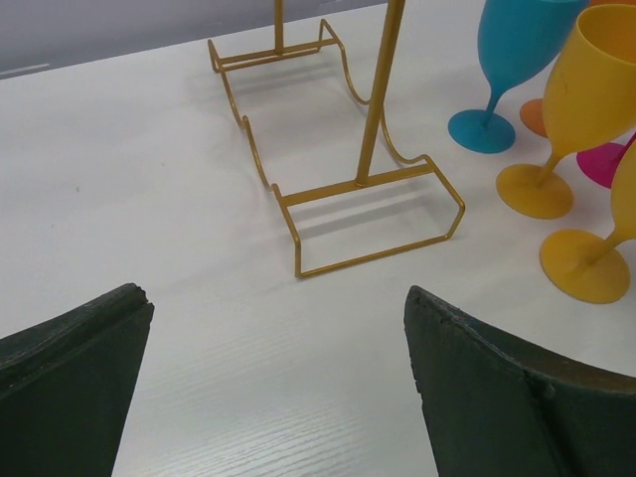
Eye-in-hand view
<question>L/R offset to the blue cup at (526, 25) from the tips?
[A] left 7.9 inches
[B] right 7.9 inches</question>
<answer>B</answer>
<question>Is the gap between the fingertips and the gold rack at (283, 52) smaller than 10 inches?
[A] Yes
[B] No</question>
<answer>B</answer>
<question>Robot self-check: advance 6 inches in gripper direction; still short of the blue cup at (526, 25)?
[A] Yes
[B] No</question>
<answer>A</answer>
